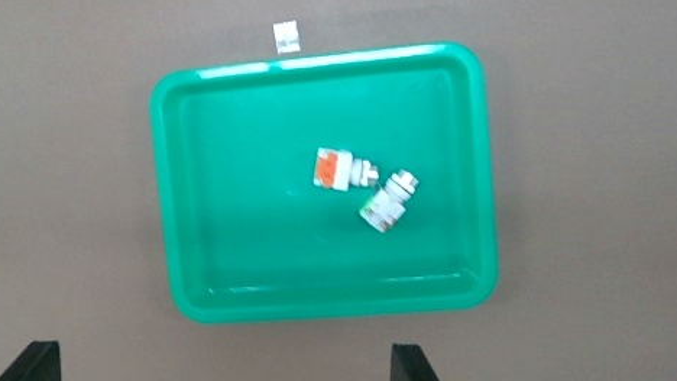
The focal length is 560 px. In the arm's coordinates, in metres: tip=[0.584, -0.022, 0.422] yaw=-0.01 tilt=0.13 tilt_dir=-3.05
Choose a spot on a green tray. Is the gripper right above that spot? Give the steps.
Green tray: pixel (264, 245)
Going straight down, the gripper lands at: (305, 160)
Gap right in the image ≈ -0.046 m
Gap up in the image ≈ -0.091 m
Image right, in the arm's axes = (cos(yaw), sin(yaw)) = (cos(-0.01), sin(-0.01)) = (1.000, -0.010)
Image up, in the arm's axes = (-sin(yaw), cos(yaw)) = (0.010, 1.000)
Move = gap right * image right + gap up * image up = -0.046 * (1.000, -0.010) + (-0.091) * (0.010, 1.000) = (-0.047, -0.091) m
New position = tip + move = (0.584, -0.022) + (-0.047, -0.091) = (0.537, -0.113) m
Distance to move = sqrt((-0.047)^2 + (-0.091)^2) = 0.102 m
Lined up (within 0.02 m)? 0.102 >= 0.02, so no
